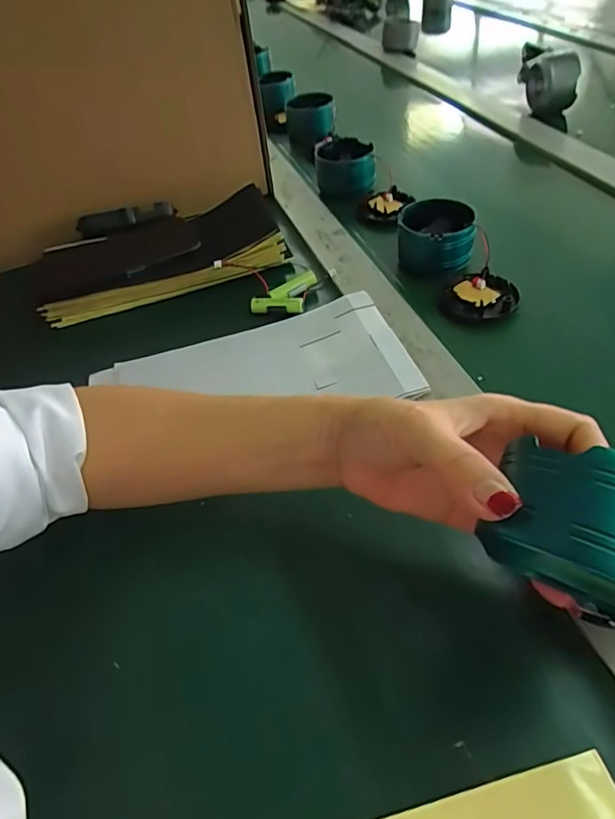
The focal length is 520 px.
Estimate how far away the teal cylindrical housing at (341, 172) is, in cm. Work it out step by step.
Edge pixels: (345, 137), (345, 200)
Physical span: about 8.1 cm
Span in the image = 200 - 137 = 63 px
Distance from the camera = focal length * physical span / span in the image = 520 * 8.1 / 63 = 66.9 cm
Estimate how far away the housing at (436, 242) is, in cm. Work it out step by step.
Edge pixels: (397, 236), (475, 236)
Physical span: about 8.0 cm
Span in the image = 475 - 397 = 78 px
Distance from the camera = focal length * physical span / span in the image = 520 * 8.0 / 78 = 53.3 cm
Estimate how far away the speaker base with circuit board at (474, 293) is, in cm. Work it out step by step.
Edge pixels: (438, 297), (519, 297)
Physical span: about 7.6 cm
Span in the image = 519 - 438 = 81 px
Distance from the camera = focal length * physical span / span in the image = 520 * 7.6 / 81 = 48.8 cm
